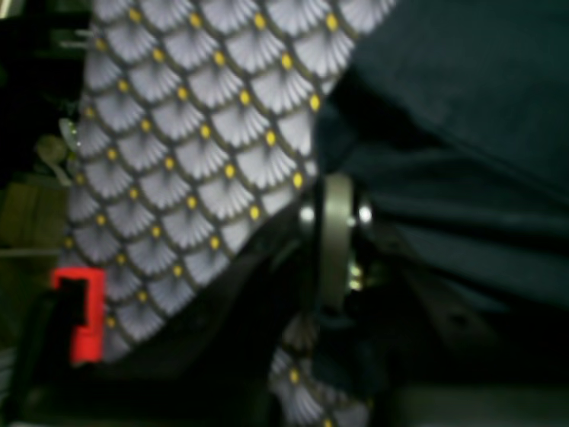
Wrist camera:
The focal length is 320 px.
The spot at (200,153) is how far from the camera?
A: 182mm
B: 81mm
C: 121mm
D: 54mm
A

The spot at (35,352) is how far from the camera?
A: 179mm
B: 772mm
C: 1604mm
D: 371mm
A

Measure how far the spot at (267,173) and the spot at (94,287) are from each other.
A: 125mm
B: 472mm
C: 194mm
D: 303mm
A

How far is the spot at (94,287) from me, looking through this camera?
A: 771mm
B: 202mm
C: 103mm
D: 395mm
B

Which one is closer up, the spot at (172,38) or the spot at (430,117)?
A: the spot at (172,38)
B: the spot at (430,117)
B

